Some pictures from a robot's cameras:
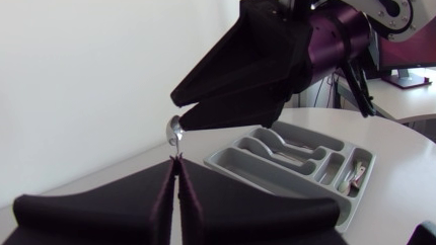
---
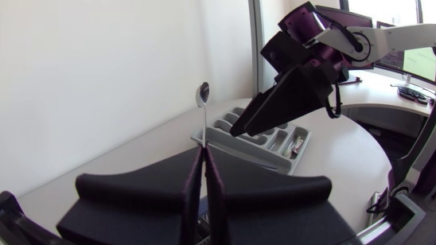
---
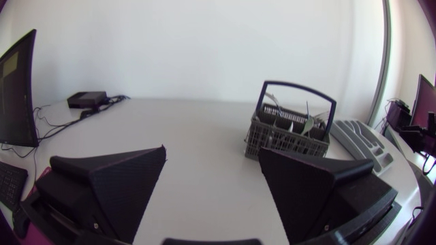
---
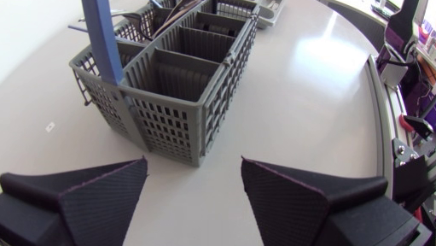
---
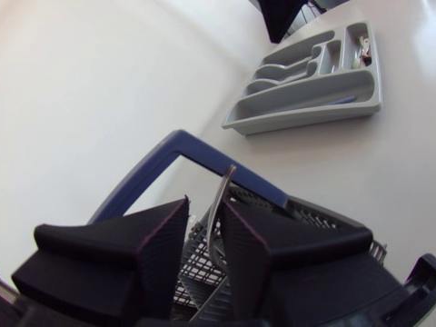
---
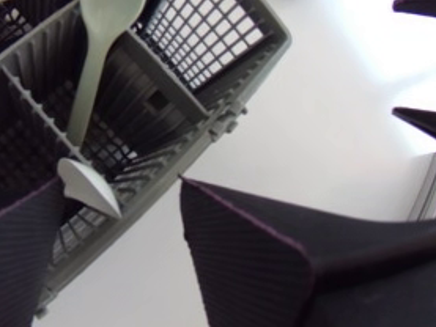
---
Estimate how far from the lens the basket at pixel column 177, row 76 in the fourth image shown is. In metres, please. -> about 0.180 m
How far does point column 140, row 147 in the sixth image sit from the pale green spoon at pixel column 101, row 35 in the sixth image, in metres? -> about 0.087 m
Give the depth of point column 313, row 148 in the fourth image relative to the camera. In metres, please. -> about 0.247 m
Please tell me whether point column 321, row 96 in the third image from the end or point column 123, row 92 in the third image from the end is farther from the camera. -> point column 321, row 96 in the third image from the end
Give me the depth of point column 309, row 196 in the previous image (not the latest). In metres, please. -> about 0.259 m
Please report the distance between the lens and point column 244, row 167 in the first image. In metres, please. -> about 0.565 m
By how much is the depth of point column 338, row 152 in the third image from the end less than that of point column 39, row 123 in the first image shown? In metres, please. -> 0.237 m
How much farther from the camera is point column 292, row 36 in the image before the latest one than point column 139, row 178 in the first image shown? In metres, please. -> 0.585 m
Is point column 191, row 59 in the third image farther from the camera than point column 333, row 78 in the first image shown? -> no
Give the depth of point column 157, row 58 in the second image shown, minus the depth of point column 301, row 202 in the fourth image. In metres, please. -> 0.670 m
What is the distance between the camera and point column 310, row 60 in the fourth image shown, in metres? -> about 0.366 m
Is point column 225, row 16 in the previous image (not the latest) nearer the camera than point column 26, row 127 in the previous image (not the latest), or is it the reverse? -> point column 26, row 127 in the previous image (not the latest)
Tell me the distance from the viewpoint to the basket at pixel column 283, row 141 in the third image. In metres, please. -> about 0.352 m
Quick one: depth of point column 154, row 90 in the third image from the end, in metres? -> about 0.191 m
